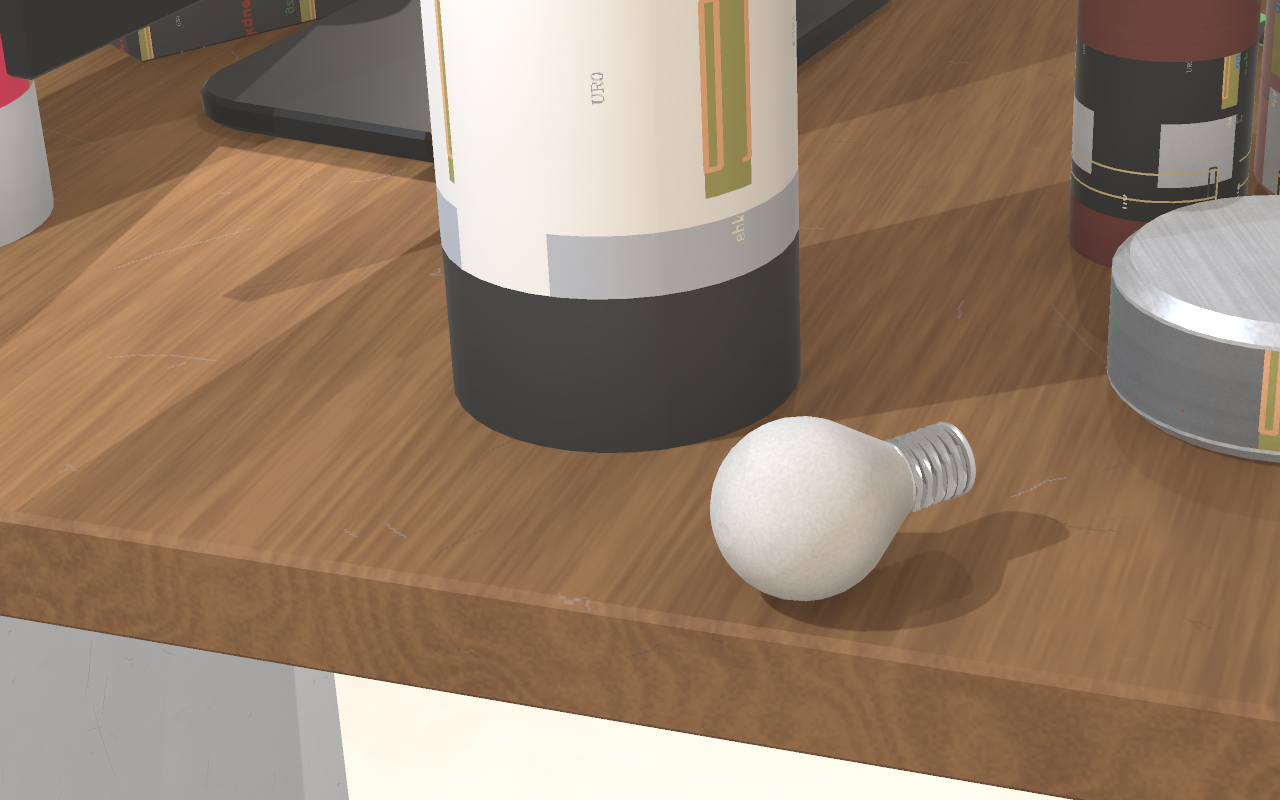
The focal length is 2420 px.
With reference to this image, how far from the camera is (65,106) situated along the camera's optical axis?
31.89 inches

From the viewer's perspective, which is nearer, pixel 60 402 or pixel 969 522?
pixel 969 522

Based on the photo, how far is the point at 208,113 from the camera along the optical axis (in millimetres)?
787

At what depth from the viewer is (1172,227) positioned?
1.937 ft

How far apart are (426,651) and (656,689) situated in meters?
0.054

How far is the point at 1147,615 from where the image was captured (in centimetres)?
49.9

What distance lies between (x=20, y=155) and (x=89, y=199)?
0.116 ft

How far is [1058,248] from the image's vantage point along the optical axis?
66.9 cm

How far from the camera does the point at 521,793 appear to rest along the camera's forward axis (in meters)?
1.622

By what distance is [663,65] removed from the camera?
1.742ft

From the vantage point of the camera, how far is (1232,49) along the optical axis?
626 millimetres

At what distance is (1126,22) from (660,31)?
0.511ft

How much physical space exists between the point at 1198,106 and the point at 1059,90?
0.511ft

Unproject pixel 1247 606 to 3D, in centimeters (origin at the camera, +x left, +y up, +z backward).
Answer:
(-12.6, -4.3, -50.0)

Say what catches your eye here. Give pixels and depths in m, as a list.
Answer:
- bulb (827, 500): 0.487 m

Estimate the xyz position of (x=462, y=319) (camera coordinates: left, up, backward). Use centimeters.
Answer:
(4.3, 1.9, -58.2)

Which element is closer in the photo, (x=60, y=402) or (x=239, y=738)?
(x=60, y=402)

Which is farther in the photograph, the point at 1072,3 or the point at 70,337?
the point at 1072,3
